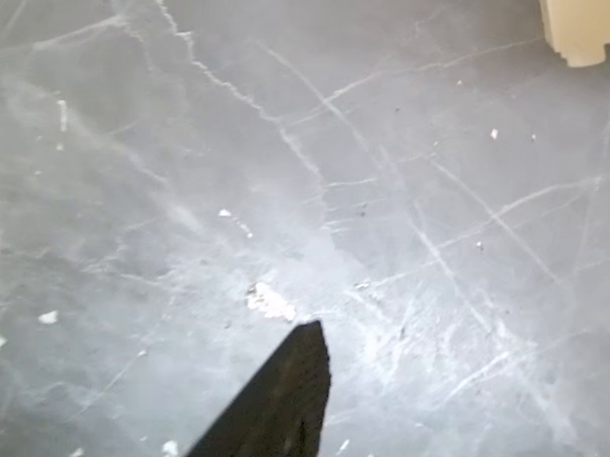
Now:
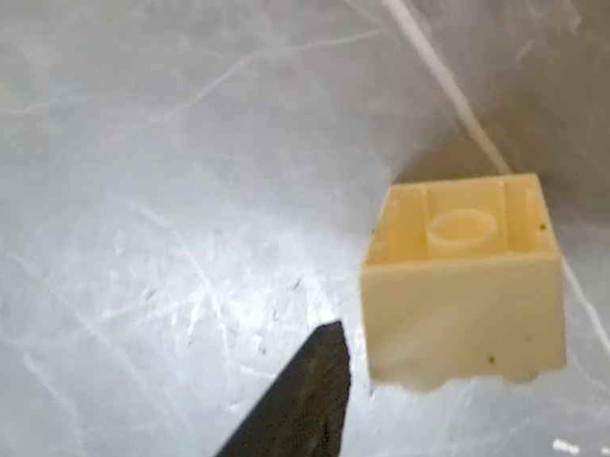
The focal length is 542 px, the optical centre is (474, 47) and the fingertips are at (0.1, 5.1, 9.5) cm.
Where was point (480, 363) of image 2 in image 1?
out of view
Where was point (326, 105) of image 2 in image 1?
out of view
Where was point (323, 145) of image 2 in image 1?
out of view
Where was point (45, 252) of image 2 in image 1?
[294, 47]
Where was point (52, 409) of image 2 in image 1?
[301, 171]
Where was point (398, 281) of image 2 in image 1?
out of view
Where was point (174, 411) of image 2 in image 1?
[388, 164]
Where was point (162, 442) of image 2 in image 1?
[380, 191]
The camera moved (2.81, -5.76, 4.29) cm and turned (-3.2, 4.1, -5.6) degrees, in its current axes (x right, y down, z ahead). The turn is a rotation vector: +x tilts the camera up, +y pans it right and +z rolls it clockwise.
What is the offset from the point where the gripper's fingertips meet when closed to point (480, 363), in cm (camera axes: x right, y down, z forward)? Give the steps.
Same point in image 1: out of view, so can't triangulate
Depth by eye ≈ 8.5 cm
Right of the camera ≈ 0.1 cm
Down from the camera ≈ 4.6 cm
From the fingertips = (right, down, depth) - fingertips = (0.1, 4.6, 8.5) - (0.1, 5.1, 9.5) = (0.0, -0.5, -1.0) cm
Would the fingertips close on that exact spot? yes
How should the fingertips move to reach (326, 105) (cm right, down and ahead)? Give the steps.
Same point in image 1: out of view, so can't triangulate
Depth by eye ≈ 11.7 cm
Right of the camera = (x - centre x) * depth / focal length = (326 - 474) * 11.7 / 542 = -3.2 cm
Down from the camera = (y - centre y) * depth / focal length = (105 - 47) * 11.7 / 542 = 1.3 cm
From the fingertips = (right, down, depth) - fingertips = (-3.2, 1.3, 11.7) - (0.1, 5.1, 9.5) = (-3.3, -3.8, 2.2) cm
Would the fingertips close on that exact spot? no
